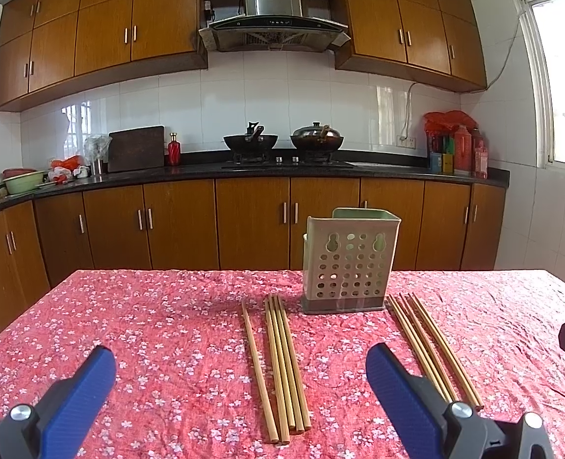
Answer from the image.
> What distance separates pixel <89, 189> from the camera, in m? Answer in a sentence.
Pixel <89, 189> is at a depth of 1.41 m.
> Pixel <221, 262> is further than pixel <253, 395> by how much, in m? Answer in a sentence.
Along the optical axis, pixel <221, 262> is offset behind pixel <253, 395> by 1.34 m.
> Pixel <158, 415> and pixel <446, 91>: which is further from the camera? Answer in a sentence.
Ranking pixel <158, 415> and pixel <446, 91> by depth, the farther comes out as pixel <446, 91>.
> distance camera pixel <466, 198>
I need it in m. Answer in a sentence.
The distance between the camera and pixel <466, 198> comes out to 1.67 m.
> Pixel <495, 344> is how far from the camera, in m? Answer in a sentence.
Pixel <495, 344> has a depth from the camera of 0.34 m.
